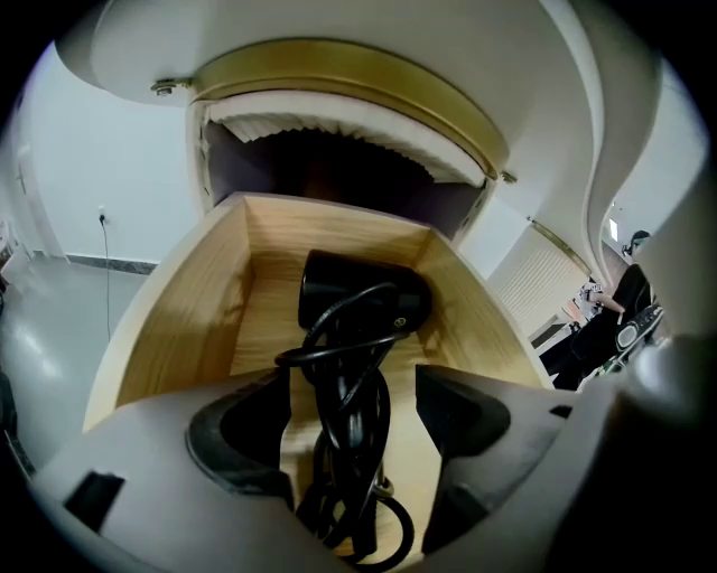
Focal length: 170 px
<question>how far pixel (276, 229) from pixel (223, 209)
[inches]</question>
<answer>2</answer>
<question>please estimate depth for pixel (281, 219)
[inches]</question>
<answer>6</answer>
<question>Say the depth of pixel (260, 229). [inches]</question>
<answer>6</answer>
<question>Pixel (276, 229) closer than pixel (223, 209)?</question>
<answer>no</answer>
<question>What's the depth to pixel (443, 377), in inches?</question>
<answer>3</answer>
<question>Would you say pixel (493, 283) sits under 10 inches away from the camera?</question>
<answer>no</answer>
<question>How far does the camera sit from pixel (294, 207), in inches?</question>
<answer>6</answer>
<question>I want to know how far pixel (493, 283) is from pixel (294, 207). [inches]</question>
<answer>26</answer>
